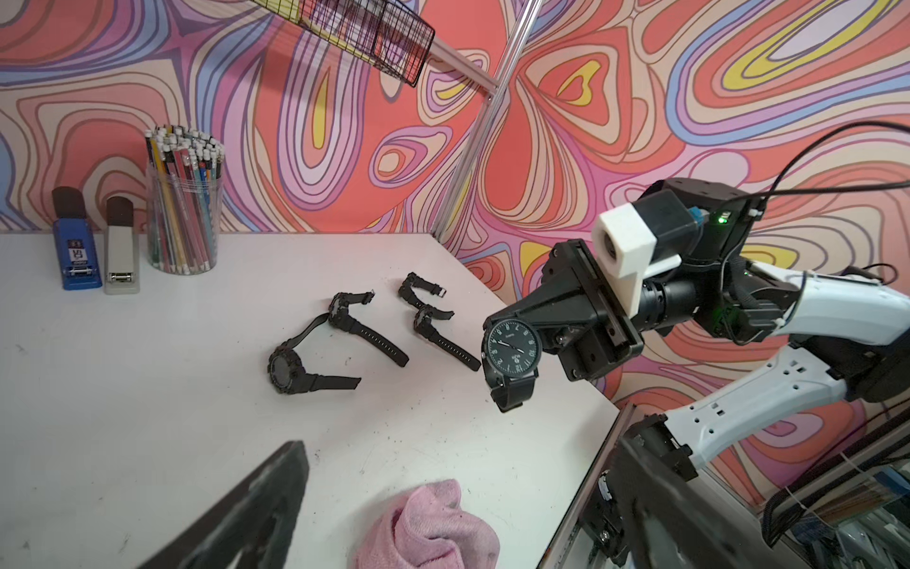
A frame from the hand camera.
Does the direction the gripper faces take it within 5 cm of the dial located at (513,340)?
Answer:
No
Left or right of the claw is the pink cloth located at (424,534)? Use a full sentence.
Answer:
To center on the pink cloth located at (424,534), the arm must translate left.
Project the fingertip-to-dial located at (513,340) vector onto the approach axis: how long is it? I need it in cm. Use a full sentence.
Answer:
Looking down the gripper's axis, the fingertips are behind the dial located at (513,340) by 12.7 cm.
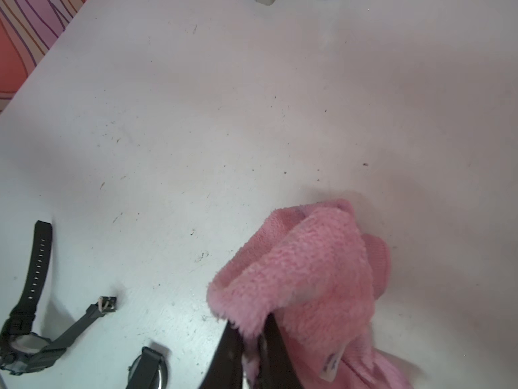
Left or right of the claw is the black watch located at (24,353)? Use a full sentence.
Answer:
To center on the black watch located at (24,353), the arm must translate left.
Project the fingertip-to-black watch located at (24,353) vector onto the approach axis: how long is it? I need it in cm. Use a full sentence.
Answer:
Looking down the gripper's axis, the fingertips are behind the black watch located at (24,353) by 7.2 cm.
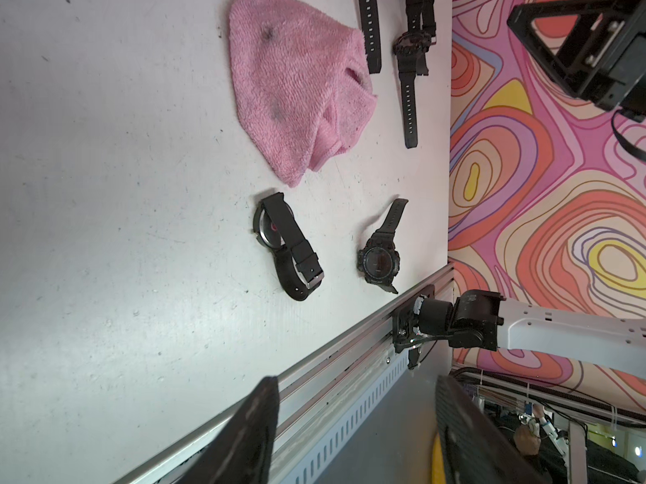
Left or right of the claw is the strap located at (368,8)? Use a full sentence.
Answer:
To center on the strap located at (368,8), the arm must translate right.
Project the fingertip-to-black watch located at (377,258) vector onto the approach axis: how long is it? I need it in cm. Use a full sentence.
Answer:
Looking down the gripper's axis, the fingertips are behind the black watch located at (377,258) by 23.2 cm.
